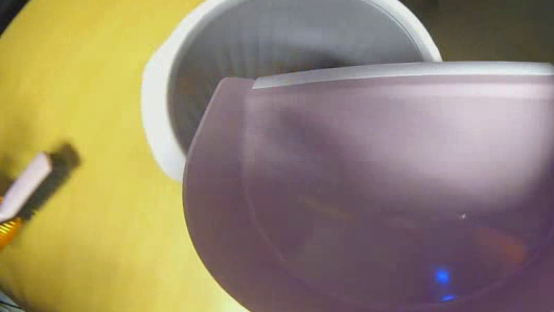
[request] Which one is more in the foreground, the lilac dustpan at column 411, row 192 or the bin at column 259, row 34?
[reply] the lilac dustpan
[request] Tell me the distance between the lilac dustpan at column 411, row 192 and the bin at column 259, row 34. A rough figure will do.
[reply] 22 centimetres
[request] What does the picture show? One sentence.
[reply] A purple dustpan-like object is held over a round white-rimmed container on a yellow surface, with a blurry brush-like object at the left.
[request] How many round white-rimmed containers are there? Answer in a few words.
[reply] Just one
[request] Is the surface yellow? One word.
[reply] Yes
